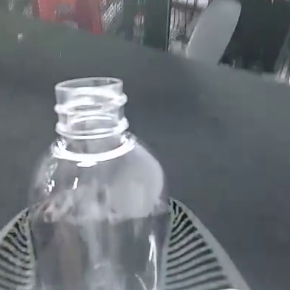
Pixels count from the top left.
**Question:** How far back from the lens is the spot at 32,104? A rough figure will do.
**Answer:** about 35cm

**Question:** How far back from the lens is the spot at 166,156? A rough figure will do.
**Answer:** about 31cm

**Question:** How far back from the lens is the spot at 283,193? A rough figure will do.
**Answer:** about 29cm

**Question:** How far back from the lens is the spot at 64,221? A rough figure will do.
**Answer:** about 10cm

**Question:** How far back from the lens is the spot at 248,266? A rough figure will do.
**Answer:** about 25cm

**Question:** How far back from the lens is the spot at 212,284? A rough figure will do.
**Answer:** about 9cm

